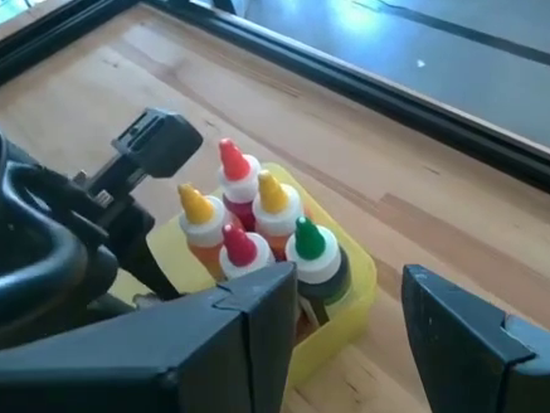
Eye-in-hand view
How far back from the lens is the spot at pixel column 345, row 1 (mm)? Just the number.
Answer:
2110
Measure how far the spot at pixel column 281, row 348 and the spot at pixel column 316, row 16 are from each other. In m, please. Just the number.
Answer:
2.246
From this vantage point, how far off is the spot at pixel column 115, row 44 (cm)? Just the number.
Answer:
58.6
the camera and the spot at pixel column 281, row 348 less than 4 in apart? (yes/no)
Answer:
yes
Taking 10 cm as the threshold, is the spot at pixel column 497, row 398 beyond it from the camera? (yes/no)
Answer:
no
